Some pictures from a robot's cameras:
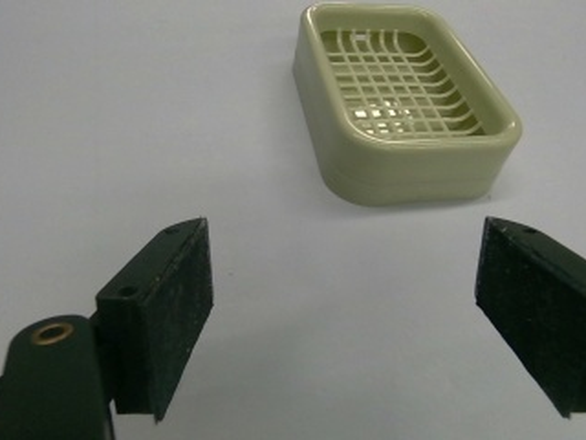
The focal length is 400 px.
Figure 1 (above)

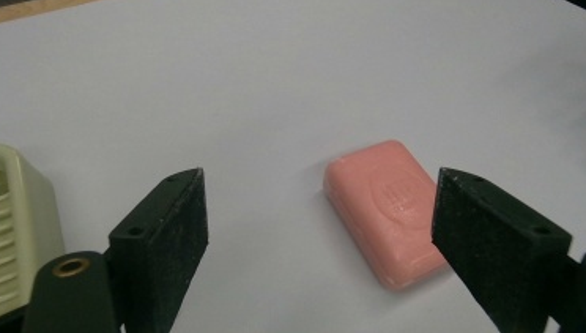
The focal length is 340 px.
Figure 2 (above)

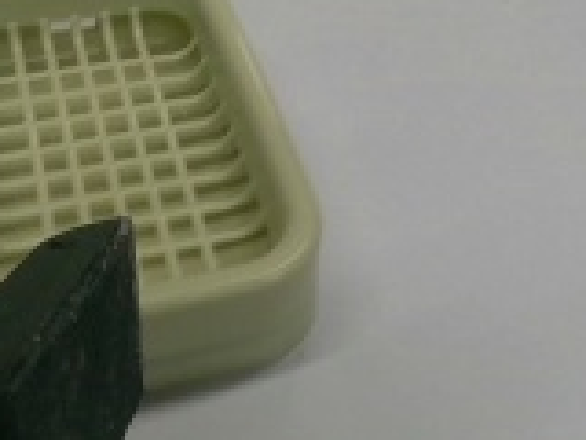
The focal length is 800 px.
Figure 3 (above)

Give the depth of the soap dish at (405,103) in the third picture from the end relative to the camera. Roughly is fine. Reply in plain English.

That's 0.20 metres.

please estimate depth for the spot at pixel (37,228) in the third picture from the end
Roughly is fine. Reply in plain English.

Somewhere near 0.16 metres.

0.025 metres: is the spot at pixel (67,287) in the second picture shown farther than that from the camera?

Yes

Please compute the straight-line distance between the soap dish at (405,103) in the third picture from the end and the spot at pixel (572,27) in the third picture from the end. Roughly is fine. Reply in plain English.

Around 0.21 metres.

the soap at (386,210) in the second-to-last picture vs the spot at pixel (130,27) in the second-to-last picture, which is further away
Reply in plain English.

The spot at pixel (130,27) in the second-to-last picture is more distant.

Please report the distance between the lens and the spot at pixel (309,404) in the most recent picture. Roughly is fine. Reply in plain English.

The spot at pixel (309,404) in the most recent picture sits about 0.19 metres away.

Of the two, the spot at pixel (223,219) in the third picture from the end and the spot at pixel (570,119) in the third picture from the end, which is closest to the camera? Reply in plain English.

The spot at pixel (223,219) in the third picture from the end is in front.

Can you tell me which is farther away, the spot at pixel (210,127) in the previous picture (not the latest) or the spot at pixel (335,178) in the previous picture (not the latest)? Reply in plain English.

The spot at pixel (210,127) in the previous picture (not the latest), I'd say.

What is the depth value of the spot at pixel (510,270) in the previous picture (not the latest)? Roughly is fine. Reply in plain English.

It's 0.07 metres away.

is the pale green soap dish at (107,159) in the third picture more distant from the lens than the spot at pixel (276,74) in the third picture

No

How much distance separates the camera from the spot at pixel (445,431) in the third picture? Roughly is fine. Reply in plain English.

0.19 metres.

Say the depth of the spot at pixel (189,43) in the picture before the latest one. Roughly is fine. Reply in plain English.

0.30 metres, roughly.

